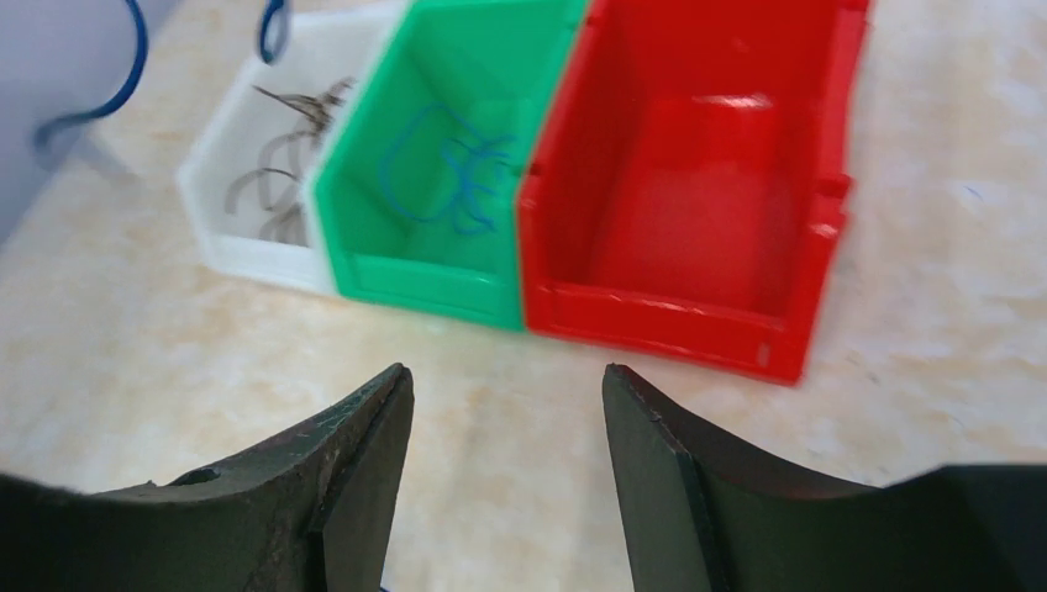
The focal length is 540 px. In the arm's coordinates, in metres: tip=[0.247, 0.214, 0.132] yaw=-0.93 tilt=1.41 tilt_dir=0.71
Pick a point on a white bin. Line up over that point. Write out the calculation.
White bin: pixel (245, 173)
Where the gripper would land: (607, 465)
Offset right in the image ≈ -0.220 m
Offset up in the image ≈ 0.197 m
Image right, in the arm's axes = (cos(yaw), sin(yaw)) = (cos(-0.93), sin(-0.93)) = (0.598, -0.802)
Image up, in the arm's axes = (-sin(yaw), cos(yaw)) = (0.802, 0.598)
Move = offset right · image right + offset up · image up = -0.220 · (0.598, -0.802) + 0.197 · (0.802, 0.598) = (0.026, 0.294) m
New position = tip + move = (0.247, 0.214) + (0.026, 0.294) = (0.273, 0.508) m
Distance to move = √(0.026² + 0.294²) = 0.295 m
Lined up to begin with (within 0.02 m)? 0.295 ≥ 0.02, so no
